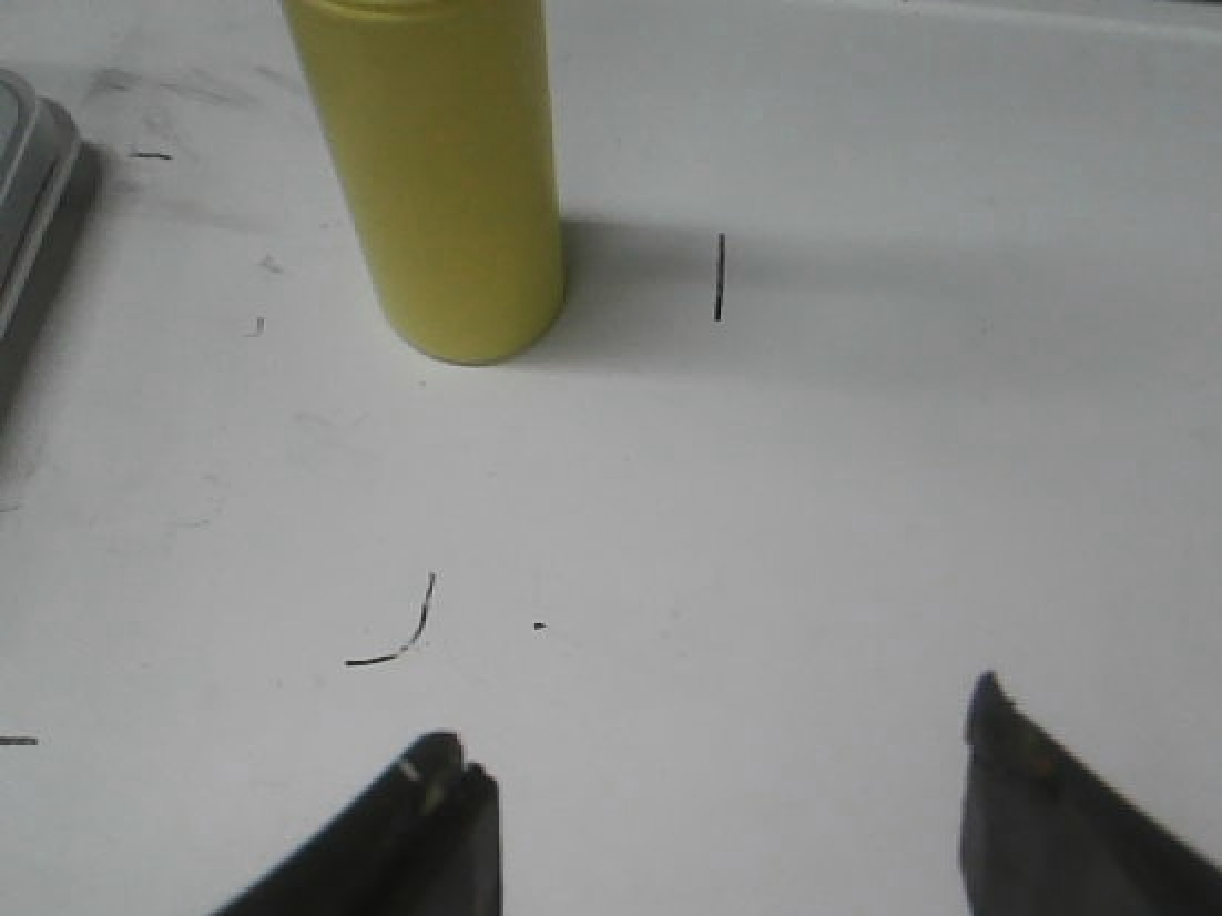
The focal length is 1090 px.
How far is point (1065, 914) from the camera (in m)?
0.09
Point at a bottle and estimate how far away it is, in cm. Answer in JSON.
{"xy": [426, 87], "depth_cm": 26.4}
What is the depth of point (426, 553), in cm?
33.9
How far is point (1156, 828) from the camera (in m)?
0.09
